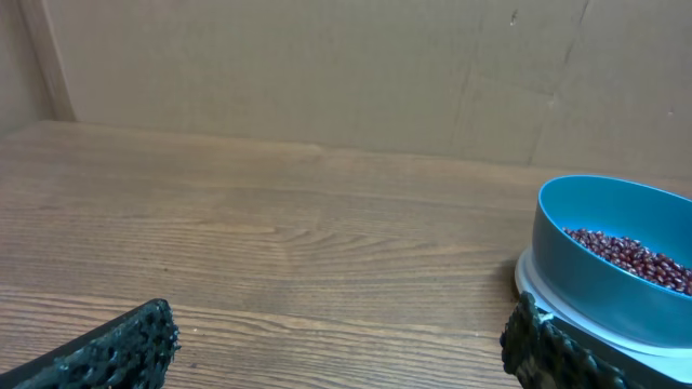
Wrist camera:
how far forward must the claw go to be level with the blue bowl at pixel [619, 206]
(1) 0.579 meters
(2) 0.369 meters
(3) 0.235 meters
(3) 0.235 meters

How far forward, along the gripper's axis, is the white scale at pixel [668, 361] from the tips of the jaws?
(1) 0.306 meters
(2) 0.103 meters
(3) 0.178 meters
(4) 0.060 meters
(2) 0.103 meters

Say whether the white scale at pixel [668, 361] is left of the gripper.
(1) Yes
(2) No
(2) No

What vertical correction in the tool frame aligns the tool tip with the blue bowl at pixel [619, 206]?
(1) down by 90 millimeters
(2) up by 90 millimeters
(1) down by 90 millimeters

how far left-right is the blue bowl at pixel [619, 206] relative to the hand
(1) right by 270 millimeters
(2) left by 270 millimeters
(1) right by 270 millimeters

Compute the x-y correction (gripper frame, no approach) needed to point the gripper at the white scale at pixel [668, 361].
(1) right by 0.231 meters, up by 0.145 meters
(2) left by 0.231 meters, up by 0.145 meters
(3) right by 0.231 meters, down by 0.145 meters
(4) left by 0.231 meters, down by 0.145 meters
(3) right by 0.231 meters, down by 0.145 meters

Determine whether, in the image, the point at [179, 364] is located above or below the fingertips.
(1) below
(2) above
(1) below

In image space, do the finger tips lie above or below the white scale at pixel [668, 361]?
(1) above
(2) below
(1) above

